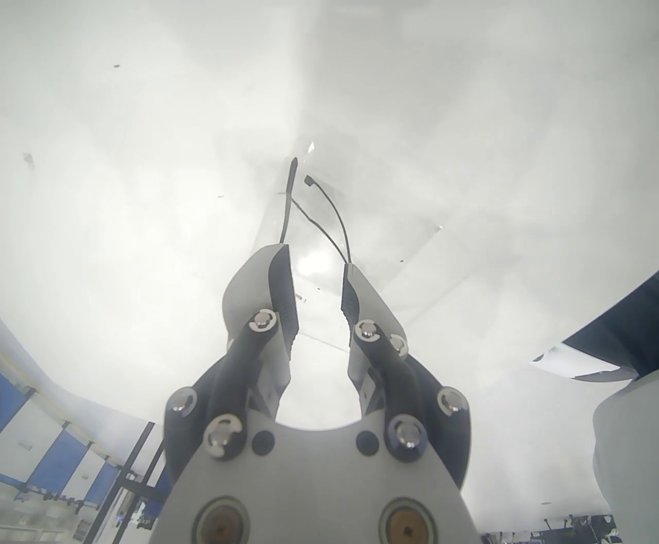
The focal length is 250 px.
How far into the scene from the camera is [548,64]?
89 mm

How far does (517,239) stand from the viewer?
138mm

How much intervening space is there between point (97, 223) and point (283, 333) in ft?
0.599

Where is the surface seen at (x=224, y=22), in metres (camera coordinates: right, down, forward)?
(-0.041, -0.106, 0.097)

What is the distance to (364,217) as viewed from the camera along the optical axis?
5.68 inches

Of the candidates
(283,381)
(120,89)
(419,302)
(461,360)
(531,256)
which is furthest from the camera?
(461,360)

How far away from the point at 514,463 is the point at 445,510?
2.938 meters

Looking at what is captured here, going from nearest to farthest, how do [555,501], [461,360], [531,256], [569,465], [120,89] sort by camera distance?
[120,89]
[531,256]
[461,360]
[569,465]
[555,501]

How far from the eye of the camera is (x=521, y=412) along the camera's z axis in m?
1.466

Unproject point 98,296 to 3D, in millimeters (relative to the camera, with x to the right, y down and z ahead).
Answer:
(-218, 24, 231)

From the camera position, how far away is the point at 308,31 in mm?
96

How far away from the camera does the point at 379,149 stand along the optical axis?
12.0 centimetres

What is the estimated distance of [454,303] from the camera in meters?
0.174

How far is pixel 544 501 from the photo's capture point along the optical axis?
240.8 centimetres

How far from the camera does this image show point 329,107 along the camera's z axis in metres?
0.112

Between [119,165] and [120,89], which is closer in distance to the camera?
[120,89]

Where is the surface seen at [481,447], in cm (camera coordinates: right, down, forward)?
(127.6, 138.8, 184.0)

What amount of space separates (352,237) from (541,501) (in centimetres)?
426.5

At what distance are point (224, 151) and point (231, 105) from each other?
0.90 inches

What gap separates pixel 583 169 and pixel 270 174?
0.159 meters

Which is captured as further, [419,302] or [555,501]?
[555,501]

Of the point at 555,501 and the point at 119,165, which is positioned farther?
the point at 555,501

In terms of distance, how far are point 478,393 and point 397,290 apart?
0.535 ft
